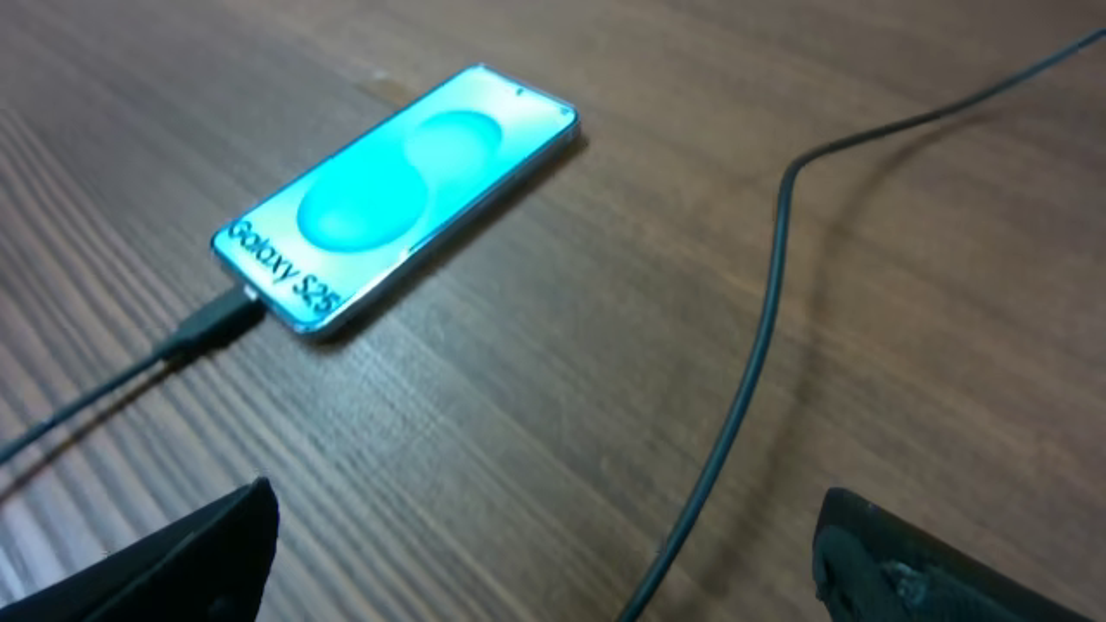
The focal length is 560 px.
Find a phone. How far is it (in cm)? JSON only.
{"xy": [332, 239], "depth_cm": 20.2}
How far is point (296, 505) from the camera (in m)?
0.16
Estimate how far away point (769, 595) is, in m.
0.14
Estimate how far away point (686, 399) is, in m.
0.17
